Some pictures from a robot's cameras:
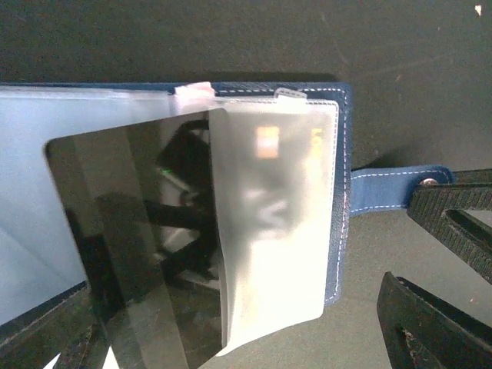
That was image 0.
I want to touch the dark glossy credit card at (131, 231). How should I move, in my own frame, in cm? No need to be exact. left 3; up 2; back 0
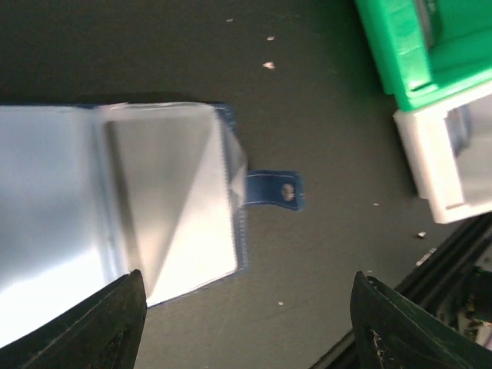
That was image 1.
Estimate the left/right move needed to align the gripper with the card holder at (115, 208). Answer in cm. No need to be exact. left 6
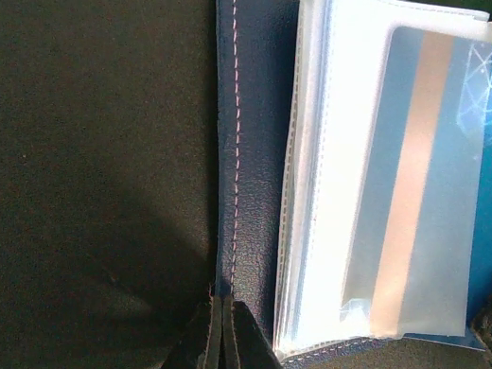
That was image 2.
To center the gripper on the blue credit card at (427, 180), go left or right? right
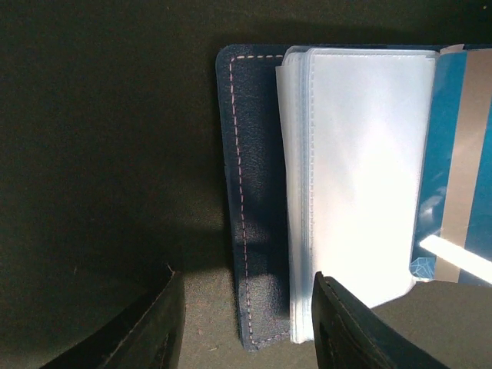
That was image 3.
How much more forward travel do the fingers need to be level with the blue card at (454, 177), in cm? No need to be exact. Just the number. 3
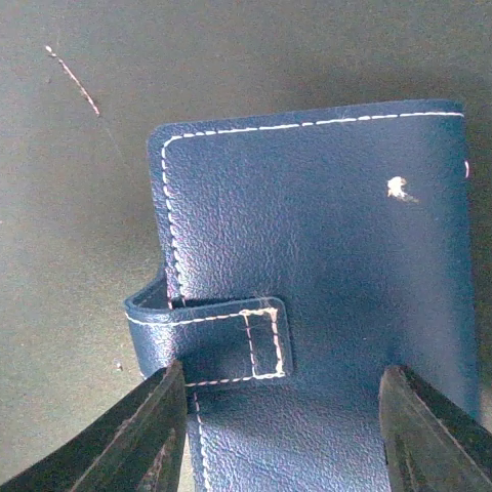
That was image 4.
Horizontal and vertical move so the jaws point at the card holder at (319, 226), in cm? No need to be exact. right 1; up 4
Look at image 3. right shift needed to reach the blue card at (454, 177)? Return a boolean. True
